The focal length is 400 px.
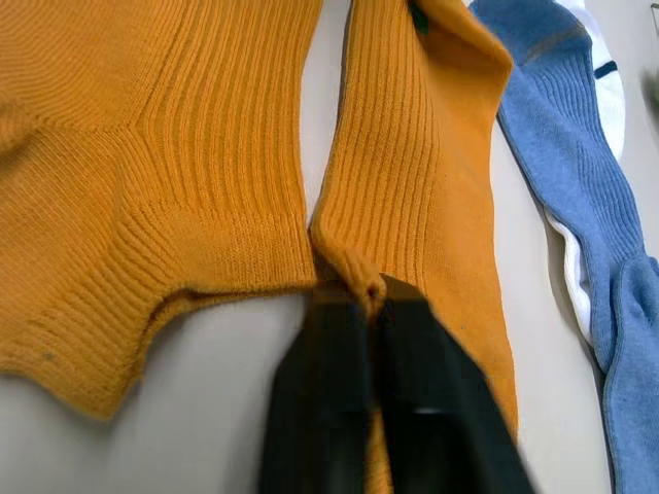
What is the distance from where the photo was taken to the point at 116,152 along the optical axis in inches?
3.42

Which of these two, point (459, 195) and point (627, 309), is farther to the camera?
point (627, 309)

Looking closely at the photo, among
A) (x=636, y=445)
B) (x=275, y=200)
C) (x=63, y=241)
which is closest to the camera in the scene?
(x=63, y=241)

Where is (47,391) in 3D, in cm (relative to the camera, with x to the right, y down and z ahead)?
(-5.0, 2.6, 7.0)

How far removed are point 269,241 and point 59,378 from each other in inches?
1.97

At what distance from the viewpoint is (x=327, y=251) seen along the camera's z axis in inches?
4.07

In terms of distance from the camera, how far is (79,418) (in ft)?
0.236

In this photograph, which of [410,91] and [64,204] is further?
[410,91]

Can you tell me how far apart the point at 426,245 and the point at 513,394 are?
0.056 meters

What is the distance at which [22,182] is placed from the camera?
2.97 inches

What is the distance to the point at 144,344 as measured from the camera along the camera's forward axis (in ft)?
0.238

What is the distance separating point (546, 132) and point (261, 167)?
168 mm

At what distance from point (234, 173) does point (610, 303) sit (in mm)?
177

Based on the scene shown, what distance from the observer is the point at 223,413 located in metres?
0.086

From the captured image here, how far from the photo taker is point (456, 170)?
140 millimetres

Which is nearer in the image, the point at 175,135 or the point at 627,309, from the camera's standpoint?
the point at 175,135

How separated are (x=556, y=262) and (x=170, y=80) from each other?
0.181 meters

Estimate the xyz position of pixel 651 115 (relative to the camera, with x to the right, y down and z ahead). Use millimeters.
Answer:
(295, -119, 364)

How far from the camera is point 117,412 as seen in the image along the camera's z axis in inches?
2.96

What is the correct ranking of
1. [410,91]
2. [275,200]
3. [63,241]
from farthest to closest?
[410,91] → [275,200] → [63,241]

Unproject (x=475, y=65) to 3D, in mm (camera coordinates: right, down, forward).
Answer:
(60, -75, 165)

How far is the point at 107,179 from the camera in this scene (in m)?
0.084

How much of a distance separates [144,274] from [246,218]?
3.0 centimetres
